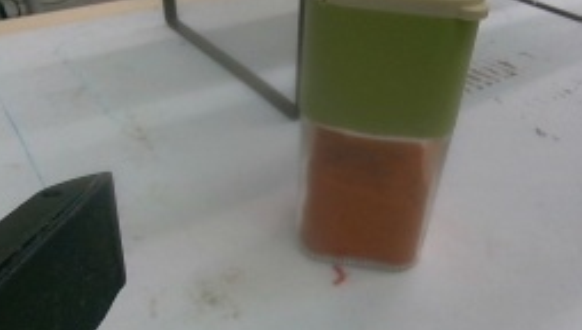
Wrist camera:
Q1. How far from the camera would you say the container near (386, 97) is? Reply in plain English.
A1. Approximately 0.174 metres.

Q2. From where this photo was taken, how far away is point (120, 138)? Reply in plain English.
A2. Estimated at 0.305 metres.

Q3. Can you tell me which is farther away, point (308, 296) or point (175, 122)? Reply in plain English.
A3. Point (175, 122) is the farther one.

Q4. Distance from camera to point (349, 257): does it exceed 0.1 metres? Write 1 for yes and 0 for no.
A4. 1

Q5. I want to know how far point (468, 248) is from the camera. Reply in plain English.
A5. The camera is 0.240 metres from point (468, 248).

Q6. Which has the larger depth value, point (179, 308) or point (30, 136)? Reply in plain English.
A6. Point (30, 136) is farther.

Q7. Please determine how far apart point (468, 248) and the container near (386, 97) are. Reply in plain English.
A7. Close to 0.106 metres.

